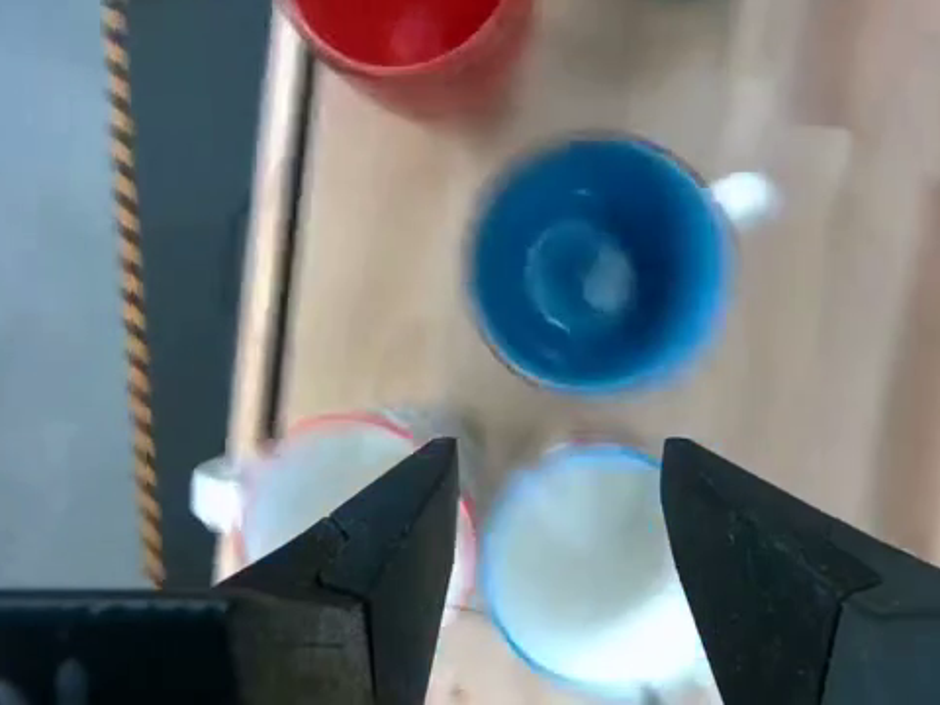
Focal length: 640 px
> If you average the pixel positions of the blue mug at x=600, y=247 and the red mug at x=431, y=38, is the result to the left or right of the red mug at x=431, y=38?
Right
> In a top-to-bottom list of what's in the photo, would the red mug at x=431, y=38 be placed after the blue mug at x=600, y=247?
No
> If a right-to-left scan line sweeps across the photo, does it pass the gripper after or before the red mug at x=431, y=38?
Before
